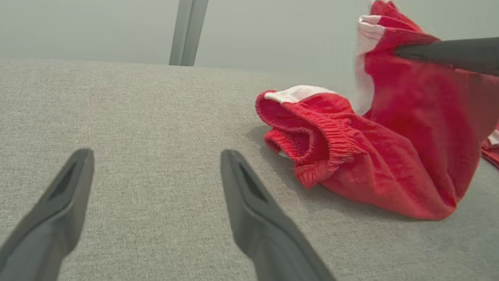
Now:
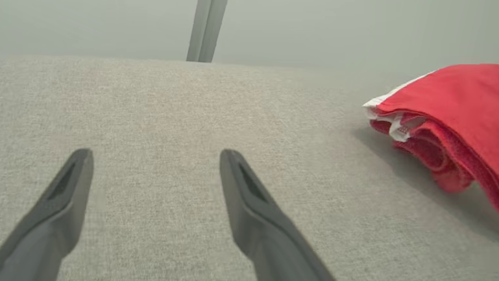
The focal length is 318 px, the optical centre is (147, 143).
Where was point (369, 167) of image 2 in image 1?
hidden
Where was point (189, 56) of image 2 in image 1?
[171, 61]
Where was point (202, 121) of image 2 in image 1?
[171, 117]
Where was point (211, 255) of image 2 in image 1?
[168, 229]
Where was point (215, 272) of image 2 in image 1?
[171, 244]
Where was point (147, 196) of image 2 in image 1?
[115, 181]
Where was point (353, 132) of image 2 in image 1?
hidden
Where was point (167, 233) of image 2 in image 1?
[130, 211]
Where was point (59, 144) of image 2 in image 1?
[37, 136]
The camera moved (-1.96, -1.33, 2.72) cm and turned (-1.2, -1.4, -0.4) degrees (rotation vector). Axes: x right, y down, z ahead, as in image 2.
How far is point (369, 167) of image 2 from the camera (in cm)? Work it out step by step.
Same point in image 1: hidden, so can't triangulate
Depth by eye ≈ 28.6 cm
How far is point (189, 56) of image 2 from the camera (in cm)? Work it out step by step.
Same point in image 1: (171, 61)
Lens distortion: small
Corrected for the turn = (171, 61) rotated by (1.2, 1.4, 0.4) degrees = (180, 54)
Parallax in x = 180 - 189 = -9 px, too small to triangulate
Depth by eye ≈ 78.1 cm
